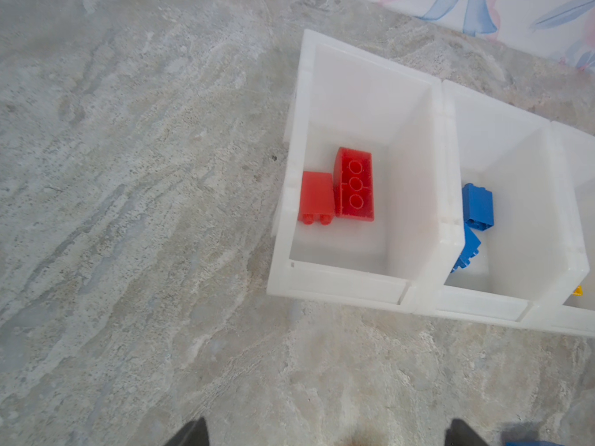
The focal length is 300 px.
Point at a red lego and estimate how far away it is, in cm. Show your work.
Position in the image: (352, 173)
Edge pixels: (351, 149), (354, 218)
Span in the image = √((354 − 351)² + (218 − 149)²) = 69 px
True span ≈ 6.3 cm
Depth = focal length × true span ÷ span in the image = 300 × 6.3 ÷ 69 = 27.4 cm
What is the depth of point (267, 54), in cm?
30.7
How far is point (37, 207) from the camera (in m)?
0.21
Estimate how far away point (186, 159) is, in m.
0.25
